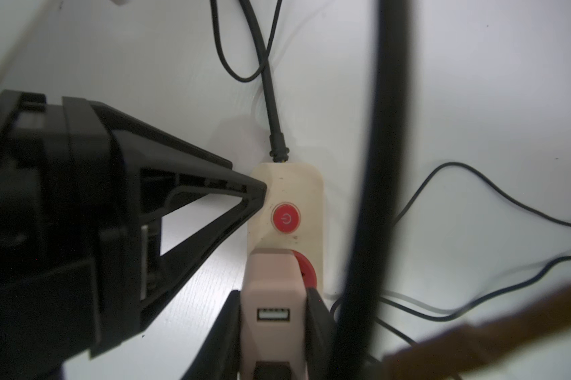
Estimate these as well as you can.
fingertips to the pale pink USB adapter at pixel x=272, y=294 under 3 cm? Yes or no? Yes.
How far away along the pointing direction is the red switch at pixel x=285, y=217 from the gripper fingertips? 48 mm more.
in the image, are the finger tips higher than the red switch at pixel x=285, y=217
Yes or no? No.
